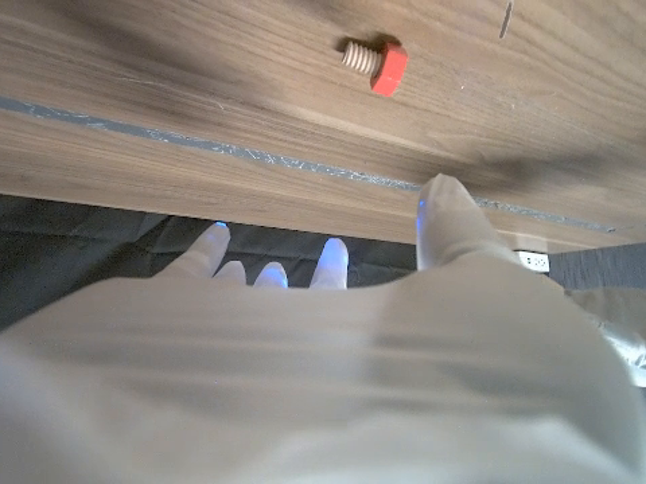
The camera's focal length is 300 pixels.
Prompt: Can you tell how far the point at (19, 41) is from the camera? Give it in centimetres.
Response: It's about 15.6 centimetres away.

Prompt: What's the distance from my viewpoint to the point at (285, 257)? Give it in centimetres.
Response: Maybe 58.8 centimetres.

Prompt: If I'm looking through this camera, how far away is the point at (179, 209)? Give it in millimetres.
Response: Depth: 449 millimetres.

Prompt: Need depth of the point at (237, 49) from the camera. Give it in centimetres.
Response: About 17.7 centimetres from the camera.

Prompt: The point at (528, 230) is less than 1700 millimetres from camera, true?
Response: yes

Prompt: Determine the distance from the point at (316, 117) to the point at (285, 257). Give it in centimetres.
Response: It comes to 36.7 centimetres.

